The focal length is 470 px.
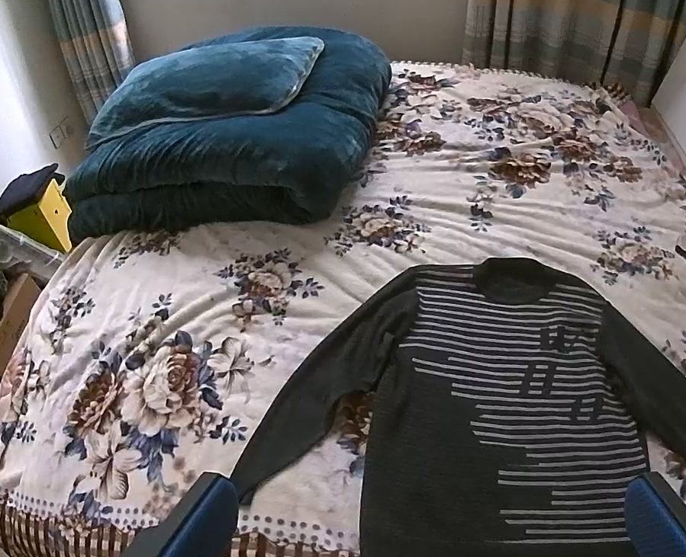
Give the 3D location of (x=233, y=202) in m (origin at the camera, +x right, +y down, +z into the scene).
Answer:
(-0.275, -0.192, 1.137)

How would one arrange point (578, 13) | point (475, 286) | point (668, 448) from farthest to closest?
1. point (578, 13)
2. point (475, 286)
3. point (668, 448)

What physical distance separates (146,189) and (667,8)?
1.922 meters

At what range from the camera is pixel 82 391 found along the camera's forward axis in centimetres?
88.1

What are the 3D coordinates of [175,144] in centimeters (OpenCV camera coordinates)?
(-42.7, -34.1, 109.4)

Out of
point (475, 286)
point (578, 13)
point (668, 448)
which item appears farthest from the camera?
point (578, 13)

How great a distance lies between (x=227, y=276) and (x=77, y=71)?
5.850ft

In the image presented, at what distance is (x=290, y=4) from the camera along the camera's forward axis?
180.2 cm

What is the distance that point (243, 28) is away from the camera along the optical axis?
6.291ft

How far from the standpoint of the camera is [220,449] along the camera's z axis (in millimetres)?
773

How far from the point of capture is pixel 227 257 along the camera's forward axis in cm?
108.9

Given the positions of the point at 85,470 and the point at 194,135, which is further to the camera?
the point at 194,135

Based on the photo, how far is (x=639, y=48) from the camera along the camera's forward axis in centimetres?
145.2

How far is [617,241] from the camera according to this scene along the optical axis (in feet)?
3.232

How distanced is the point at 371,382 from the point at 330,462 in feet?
0.539

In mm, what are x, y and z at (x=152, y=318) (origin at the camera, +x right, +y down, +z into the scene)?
(-432, 77, 992)

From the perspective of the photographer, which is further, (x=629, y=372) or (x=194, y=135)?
(x=194, y=135)

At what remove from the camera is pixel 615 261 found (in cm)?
95.0

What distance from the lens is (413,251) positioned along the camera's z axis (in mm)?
1037

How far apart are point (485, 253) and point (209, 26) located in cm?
176.3

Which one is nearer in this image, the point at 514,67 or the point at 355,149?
the point at 355,149

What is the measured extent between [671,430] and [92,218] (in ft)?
4.928

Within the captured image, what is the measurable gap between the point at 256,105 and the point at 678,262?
1.121 m
